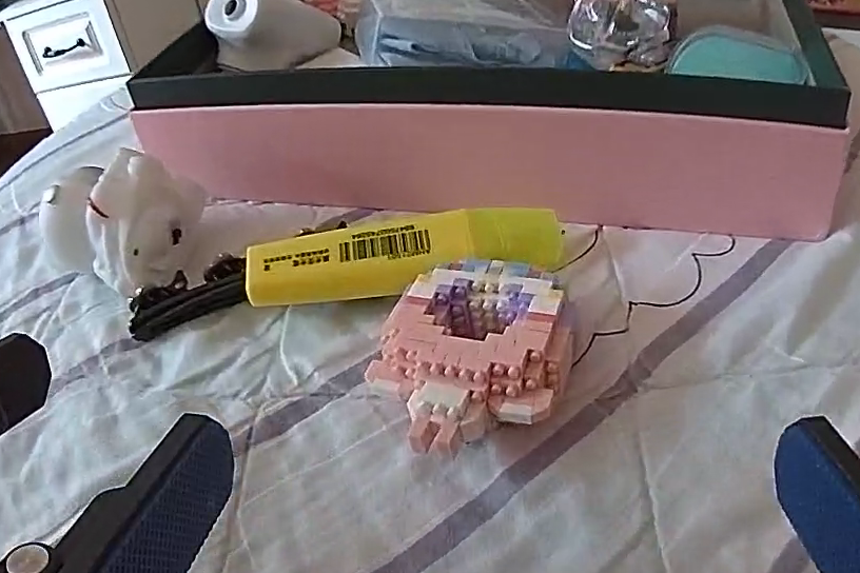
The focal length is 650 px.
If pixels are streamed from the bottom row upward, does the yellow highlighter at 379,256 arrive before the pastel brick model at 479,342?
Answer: No
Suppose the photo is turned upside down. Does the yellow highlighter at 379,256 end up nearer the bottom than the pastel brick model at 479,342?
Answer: Yes
